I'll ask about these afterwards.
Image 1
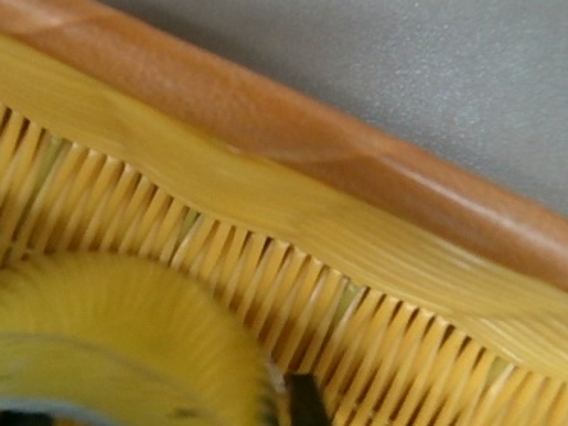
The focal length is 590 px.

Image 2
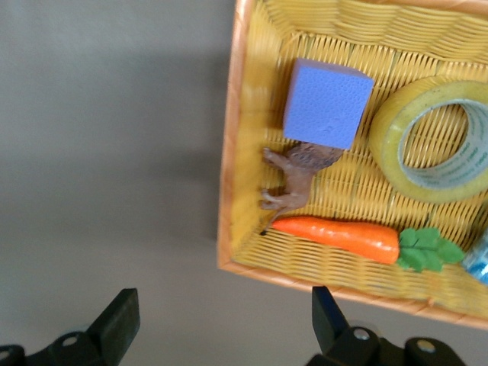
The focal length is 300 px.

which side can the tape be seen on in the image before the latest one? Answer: left
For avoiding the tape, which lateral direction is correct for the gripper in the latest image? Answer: left
